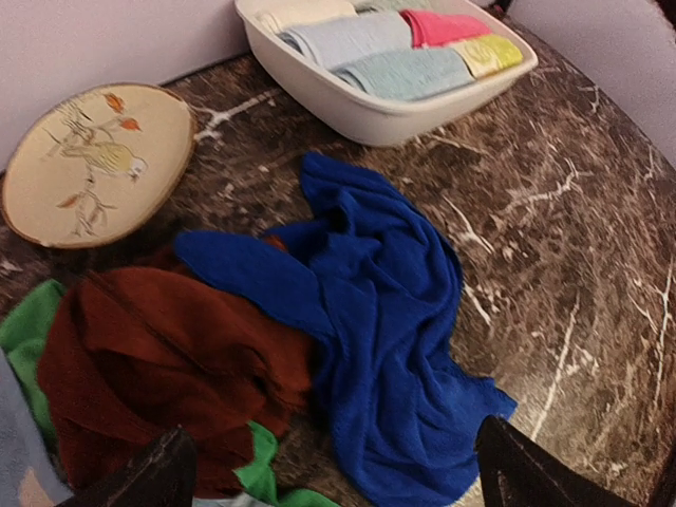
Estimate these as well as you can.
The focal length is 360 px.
The camera sees the surface at (x=599, y=218) at a depth of 0.377m.
The distance from the camera to the surface at (x=477, y=172) is 0.365m.
As the crow flies, the surface at (x=477, y=172) to the surface at (x=599, y=218) is 0.192m.
By my estimate, the surface at (x=200, y=156) is 0.315m from the camera.
